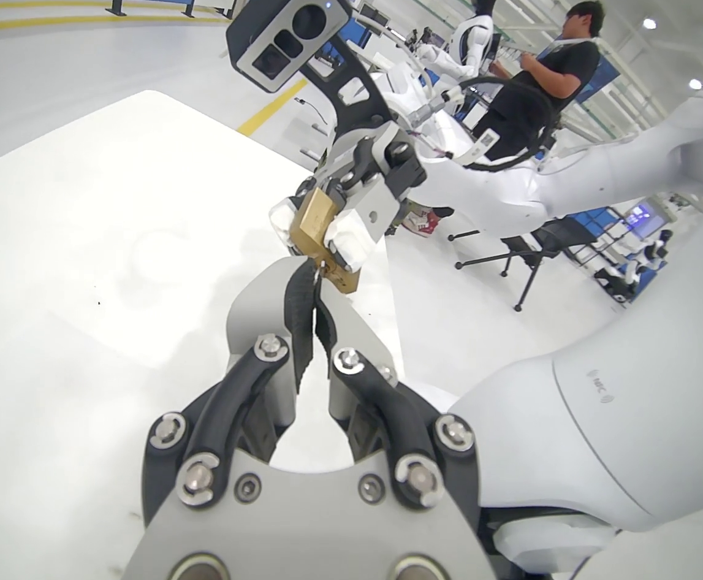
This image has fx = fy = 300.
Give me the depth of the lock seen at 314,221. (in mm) It's about 128 millimetres away.
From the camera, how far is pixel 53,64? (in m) 1.316 metres, roughly.
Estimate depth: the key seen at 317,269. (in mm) Approximately 129 millimetres.
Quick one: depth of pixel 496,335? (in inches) It's about 87.3 inches away.
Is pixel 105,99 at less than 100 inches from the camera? Yes
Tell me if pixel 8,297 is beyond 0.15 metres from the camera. Yes
